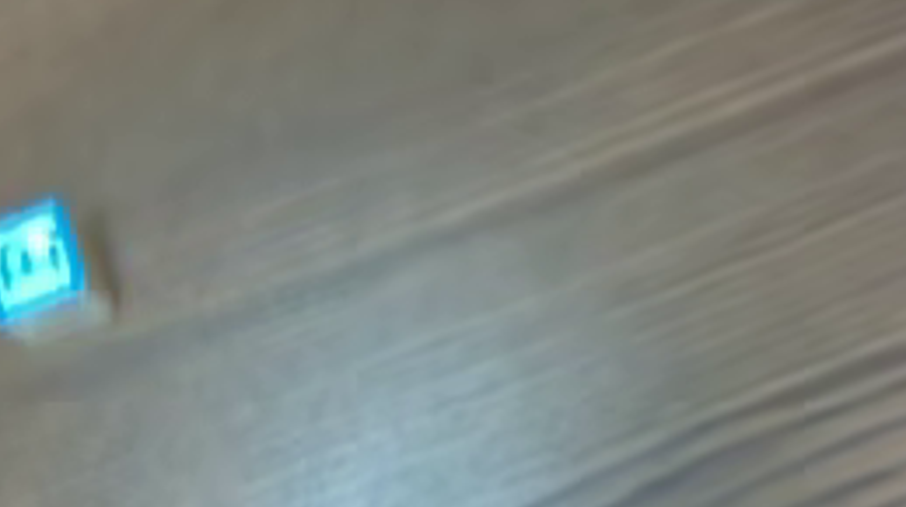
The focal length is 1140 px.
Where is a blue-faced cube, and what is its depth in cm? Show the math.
Location: (43, 291)
Edges: (13, 215), (57, 330)
Size in the image = √((57 - 13)² + (330 - 215)²) = 123 px
True size ≈ 3.7 cm
Depth = focal length × true size / size in the image = 1140 × 3.7 / 123 = 34.3 cm
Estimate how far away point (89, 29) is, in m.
0.39
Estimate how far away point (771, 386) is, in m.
0.34
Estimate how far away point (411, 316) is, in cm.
35.4
